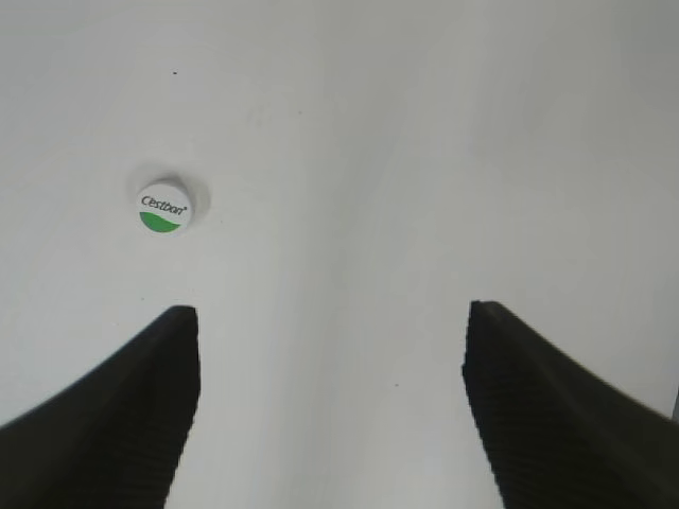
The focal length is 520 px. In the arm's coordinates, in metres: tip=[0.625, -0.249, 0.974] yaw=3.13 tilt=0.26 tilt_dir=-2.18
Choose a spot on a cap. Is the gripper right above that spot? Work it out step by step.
Cap: at (164, 208)
Where the gripper would land: (282, 210)
Error right in the image: about -0.065 m
Error up in the image: about 0.005 m
Image right, in the arm's axes = (cos(yaw), sin(yaw)) = (cos(3.13), sin(3.13)) = (-1.000, 0.012)
Image up, in the arm's axes = (-sin(yaw), cos(yaw)) = (-0.012, -1.000)
Move = error right * image right + error up * image up = -0.065 * (-1.000, 0.012) + 0.005 * (-0.012, -1.000) = (0.065, -0.006) m
New position = tip + move = (0.625, -0.249) + (0.065, -0.006) = (0.690, -0.255) m
Length of the move = sqrt(0.065^2 + (-0.006)^2) = 0.065 m
Lined up (within 0.02 m)? 0.065 >= 0.02, so no
